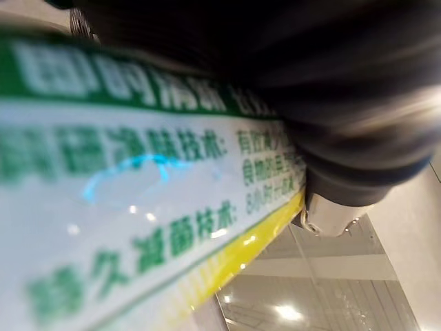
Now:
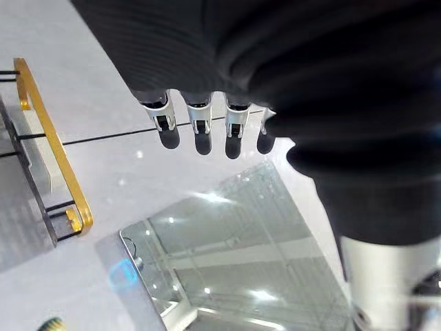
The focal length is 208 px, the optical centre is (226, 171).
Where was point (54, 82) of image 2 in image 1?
hidden
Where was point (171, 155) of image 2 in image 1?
hidden
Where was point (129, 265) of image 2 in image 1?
hidden
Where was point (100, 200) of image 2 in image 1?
hidden
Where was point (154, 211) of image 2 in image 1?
hidden
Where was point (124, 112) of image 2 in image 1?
hidden
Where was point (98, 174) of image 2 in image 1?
hidden
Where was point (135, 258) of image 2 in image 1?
hidden
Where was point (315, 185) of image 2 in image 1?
on the gripper
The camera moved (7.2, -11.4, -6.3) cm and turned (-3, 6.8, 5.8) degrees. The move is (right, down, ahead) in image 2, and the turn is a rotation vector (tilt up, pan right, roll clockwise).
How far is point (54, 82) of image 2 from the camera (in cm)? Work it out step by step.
Same point in image 1: hidden, so can't triangulate
Estimated depth ≈ 43.3 cm
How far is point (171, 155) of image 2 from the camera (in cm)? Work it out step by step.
Same point in image 1: hidden, so can't triangulate
Estimated depth ≈ 54.6 cm
